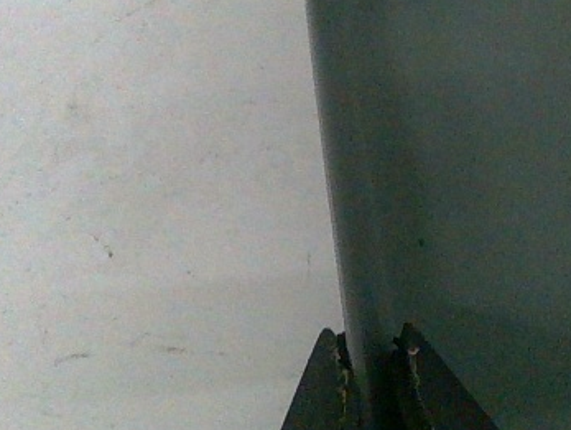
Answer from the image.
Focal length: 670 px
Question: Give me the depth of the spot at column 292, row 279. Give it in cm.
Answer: 11.6 cm

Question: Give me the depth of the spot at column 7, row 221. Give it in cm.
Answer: 12.7 cm

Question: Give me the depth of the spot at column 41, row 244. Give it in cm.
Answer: 12.5 cm

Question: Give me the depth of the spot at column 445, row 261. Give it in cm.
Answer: 11.7 cm

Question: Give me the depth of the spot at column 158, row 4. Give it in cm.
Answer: 15.9 cm

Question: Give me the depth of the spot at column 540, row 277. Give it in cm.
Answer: 11.5 cm

